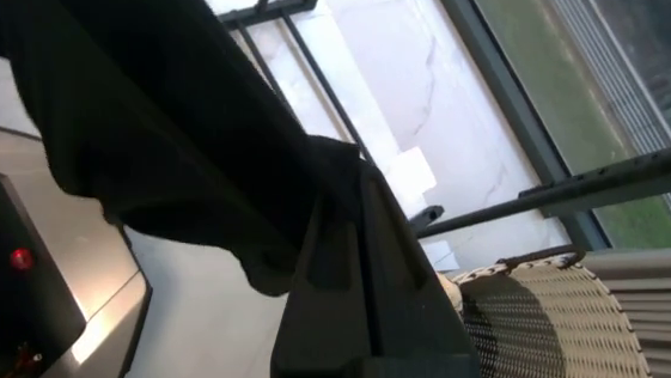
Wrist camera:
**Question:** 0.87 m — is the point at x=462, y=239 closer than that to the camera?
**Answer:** No

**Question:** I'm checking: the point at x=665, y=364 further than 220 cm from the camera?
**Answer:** No

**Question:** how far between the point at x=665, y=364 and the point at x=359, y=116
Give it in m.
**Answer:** 1.038

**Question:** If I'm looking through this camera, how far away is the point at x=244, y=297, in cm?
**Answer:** 86.1

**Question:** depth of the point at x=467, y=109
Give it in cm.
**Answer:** 129.1

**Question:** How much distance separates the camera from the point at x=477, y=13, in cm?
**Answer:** 135.2

